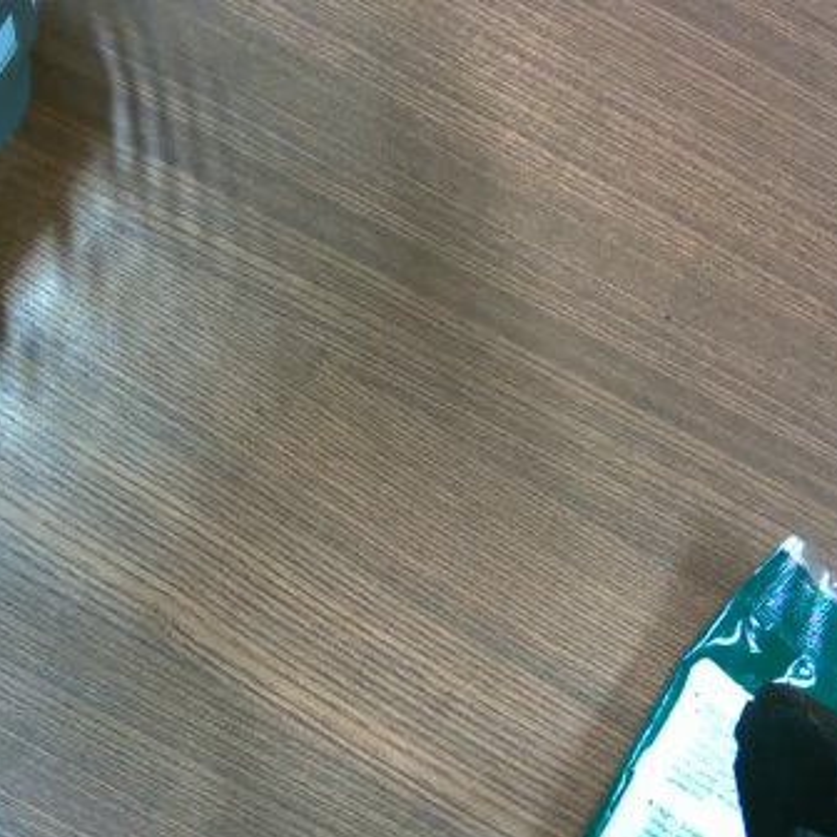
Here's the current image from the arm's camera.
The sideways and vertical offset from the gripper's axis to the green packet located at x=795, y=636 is 148 mm to the right and 89 mm down.
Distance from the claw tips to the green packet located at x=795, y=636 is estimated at 215 mm.
